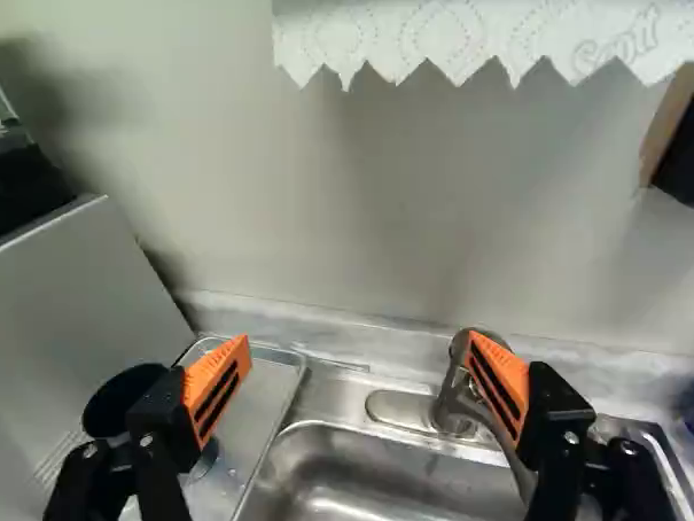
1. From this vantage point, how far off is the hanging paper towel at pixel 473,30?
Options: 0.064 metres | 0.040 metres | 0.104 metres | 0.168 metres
0.104 metres
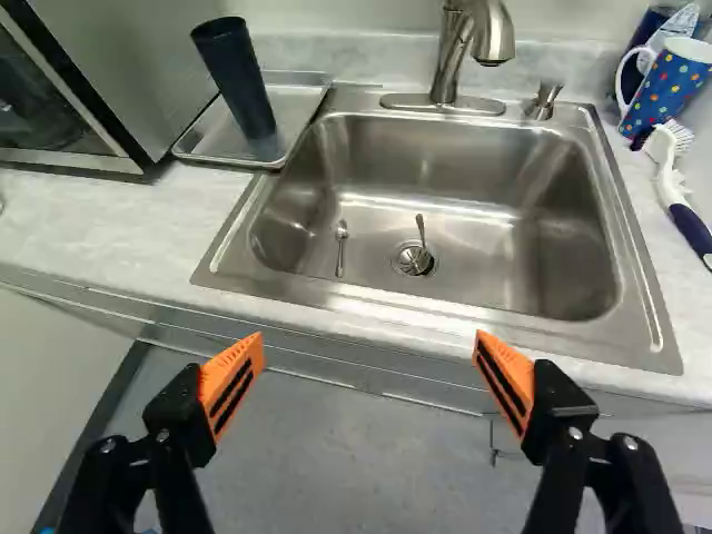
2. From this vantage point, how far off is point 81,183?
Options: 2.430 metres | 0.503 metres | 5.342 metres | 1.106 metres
0.503 metres
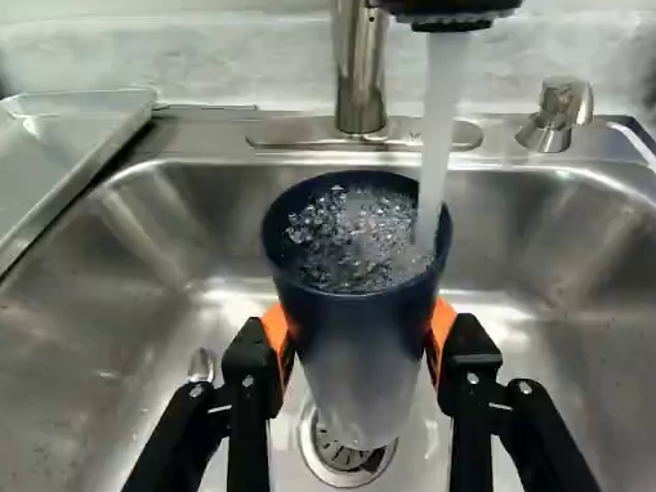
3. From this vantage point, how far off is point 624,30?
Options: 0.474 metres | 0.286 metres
0.286 metres
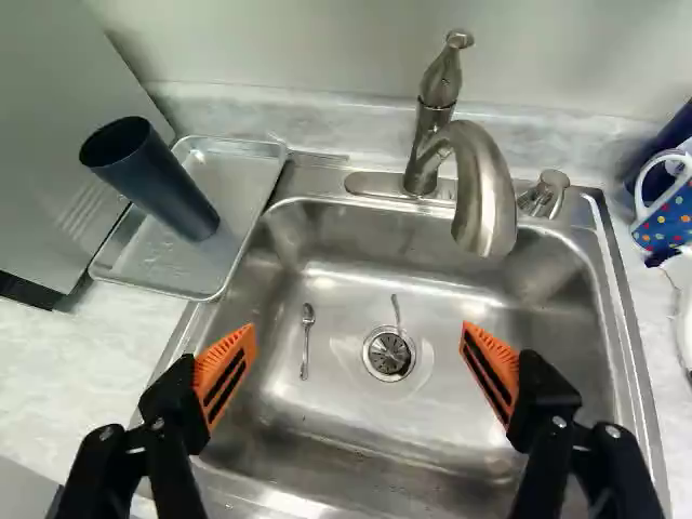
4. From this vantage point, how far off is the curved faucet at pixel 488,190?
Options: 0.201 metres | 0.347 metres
0.201 metres
